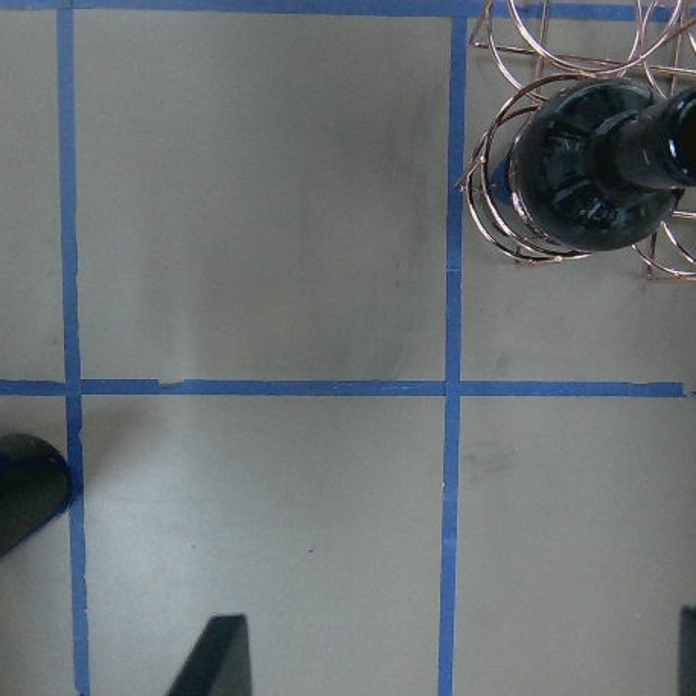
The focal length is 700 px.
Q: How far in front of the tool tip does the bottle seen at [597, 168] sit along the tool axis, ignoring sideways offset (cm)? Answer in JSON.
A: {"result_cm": 11.6}
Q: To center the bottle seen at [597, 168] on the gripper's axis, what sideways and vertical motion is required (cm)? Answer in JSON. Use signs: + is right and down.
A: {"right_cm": 5.9, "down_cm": -12.3}
